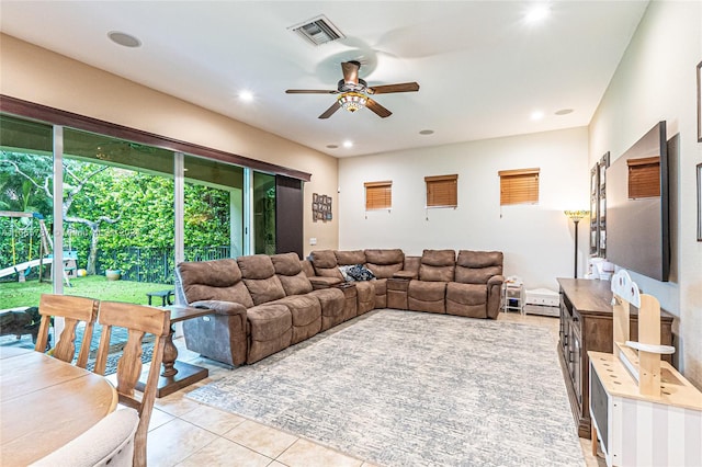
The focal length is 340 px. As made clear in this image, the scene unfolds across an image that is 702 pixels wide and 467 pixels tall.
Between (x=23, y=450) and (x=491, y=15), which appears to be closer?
(x=23, y=450)

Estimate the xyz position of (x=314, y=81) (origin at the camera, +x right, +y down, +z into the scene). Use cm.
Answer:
(-39, -162, 358)

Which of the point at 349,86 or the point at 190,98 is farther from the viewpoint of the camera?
the point at 190,98

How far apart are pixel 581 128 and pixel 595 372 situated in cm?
462

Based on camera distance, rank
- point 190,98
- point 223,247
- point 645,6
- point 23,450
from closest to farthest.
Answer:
point 23,450
point 645,6
point 190,98
point 223,247

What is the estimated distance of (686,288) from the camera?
1.75m

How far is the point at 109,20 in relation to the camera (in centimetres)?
256

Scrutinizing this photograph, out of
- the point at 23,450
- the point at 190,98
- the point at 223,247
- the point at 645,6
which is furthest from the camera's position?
the point at 223,247

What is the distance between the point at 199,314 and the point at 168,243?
5.55 feet

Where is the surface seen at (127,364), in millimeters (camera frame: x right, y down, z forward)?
(-884, 519, 1327)

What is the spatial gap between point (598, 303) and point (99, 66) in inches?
187

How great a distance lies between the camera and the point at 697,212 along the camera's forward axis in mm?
1637

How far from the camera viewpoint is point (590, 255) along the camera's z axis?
475 centimetres

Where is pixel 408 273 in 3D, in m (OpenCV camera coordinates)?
(1.02, 0.71, 5.92)

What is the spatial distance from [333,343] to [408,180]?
12.3 ft

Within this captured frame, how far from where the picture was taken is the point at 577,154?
5180 mm

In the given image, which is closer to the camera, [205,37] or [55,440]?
[55,440]

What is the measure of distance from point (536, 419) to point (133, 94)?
185 inches

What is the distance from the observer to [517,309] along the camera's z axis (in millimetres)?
5484

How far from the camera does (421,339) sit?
13.3 ft

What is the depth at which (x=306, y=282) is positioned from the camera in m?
4.86

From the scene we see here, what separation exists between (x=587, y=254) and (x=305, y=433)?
16.1 ft

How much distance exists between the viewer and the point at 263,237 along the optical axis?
547 centimetres
